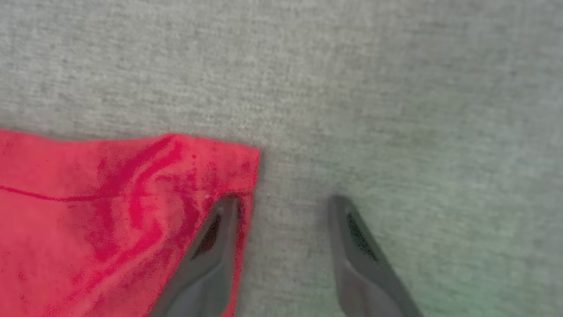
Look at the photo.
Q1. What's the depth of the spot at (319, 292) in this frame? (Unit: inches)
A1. I'd say 3.9 inches.

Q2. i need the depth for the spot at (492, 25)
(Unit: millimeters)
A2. Maybe 91 millimeters.

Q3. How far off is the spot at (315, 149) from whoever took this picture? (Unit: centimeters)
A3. The spot at (315, 149) sits about 9.8 centimeters away.

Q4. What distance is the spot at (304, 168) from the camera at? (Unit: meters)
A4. The camera is 0.098 meters from the spot at (304, 168).

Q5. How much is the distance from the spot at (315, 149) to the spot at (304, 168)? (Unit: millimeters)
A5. That's roughly 6 millimeters.

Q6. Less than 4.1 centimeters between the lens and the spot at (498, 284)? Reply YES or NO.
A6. NO

